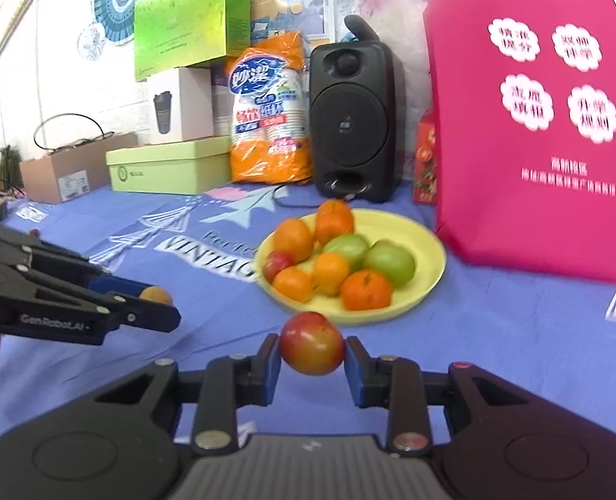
Straight-line distance, pixel (x=165, y=198) to the red fruit at (x=311, y=348) (centimetres)? No need to be exact.
53 centimeters

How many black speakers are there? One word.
One

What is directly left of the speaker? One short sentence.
It is an orange and white plastic package with blue Chinese lettering.

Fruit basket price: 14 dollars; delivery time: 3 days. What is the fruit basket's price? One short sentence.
The fruit basket costs 14 dollars.

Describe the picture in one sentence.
A black gripper holds a round red fruit above a blue-covered table, with a plate of fruit, a speaker, boxes and a pink bag behind it, and another gripper at the left.

